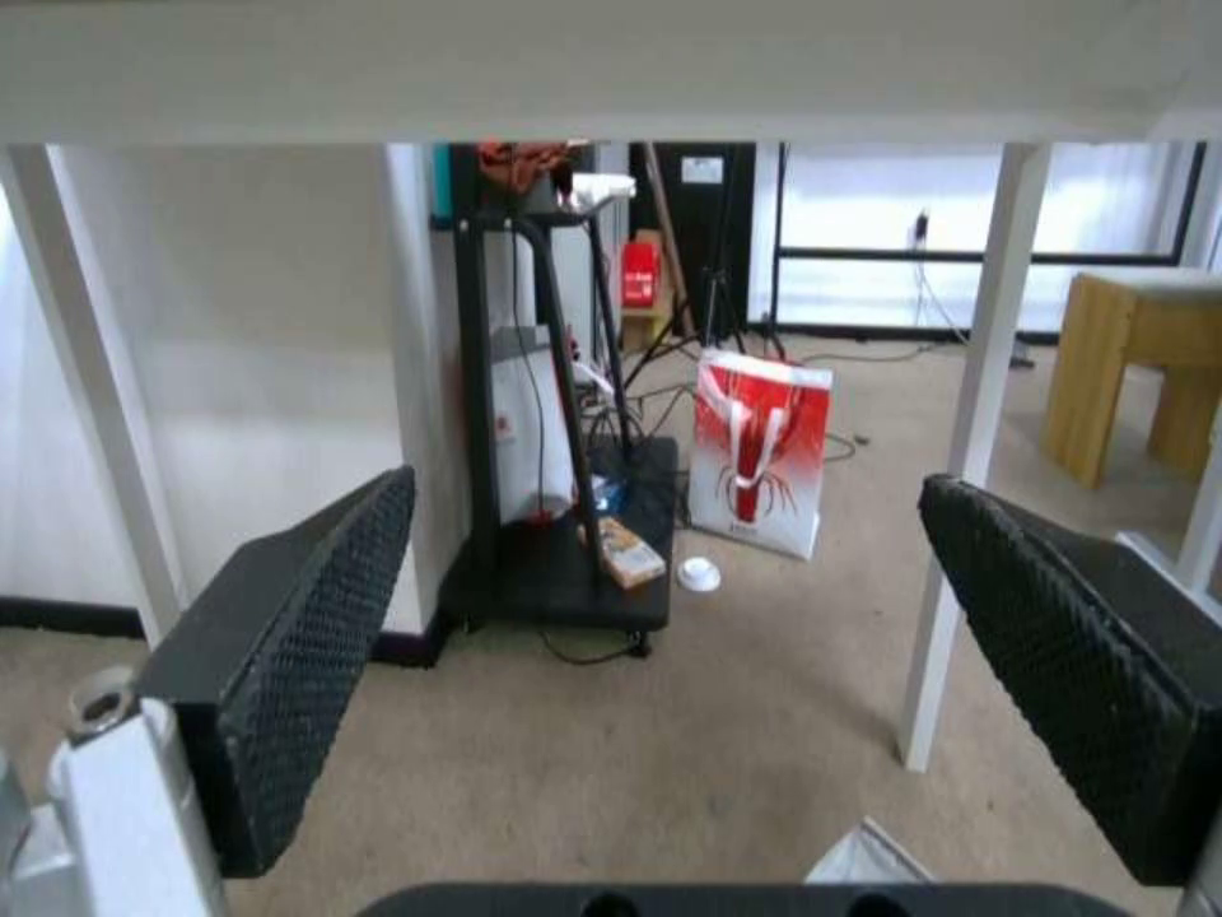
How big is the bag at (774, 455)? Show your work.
Actual size ≈ 27.8 cm
Edge pixels: (693, 448), (823, 460)
Size in pixels = √((823 − 693)² + (460 − 448)²) = 131 px
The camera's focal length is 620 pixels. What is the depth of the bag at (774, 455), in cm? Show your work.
Depth = focal length × actual size / size in pixels = 620 × 27.8 / 131 = 131.6 cm
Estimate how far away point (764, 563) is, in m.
1.34
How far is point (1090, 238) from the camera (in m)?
2.63
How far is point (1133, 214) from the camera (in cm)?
258.2
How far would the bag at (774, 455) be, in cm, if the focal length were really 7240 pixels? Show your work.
Depth = focal length × actual size / size in pixels = 7240 × 27.8 / 131 = 1536.4 cm
